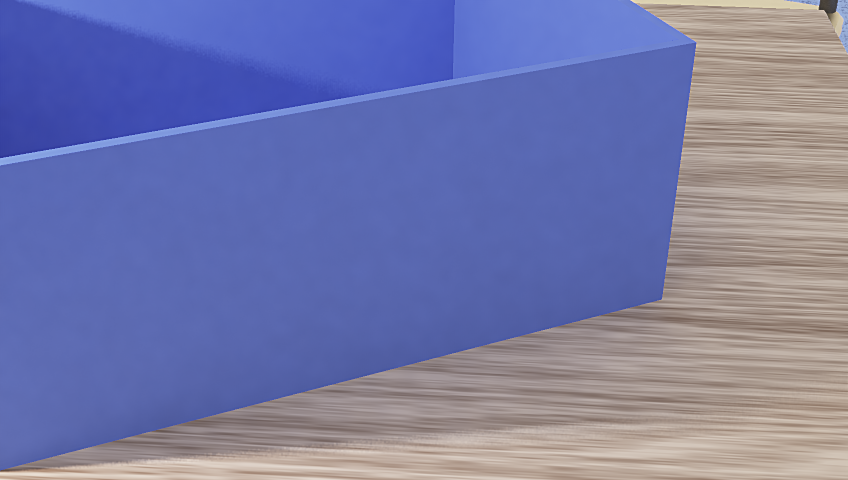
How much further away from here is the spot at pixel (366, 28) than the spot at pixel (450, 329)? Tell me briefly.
That's about 218 millimetres.

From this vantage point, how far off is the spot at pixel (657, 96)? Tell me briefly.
I'd estimate 697 millimetres.

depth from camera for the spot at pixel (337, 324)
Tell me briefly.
Looks like 684 millimetres.

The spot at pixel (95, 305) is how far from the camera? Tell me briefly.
Maybe 616 millimetres.

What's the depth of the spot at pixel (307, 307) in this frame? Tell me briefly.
Roughly 670 millimetres from the viewpoint.

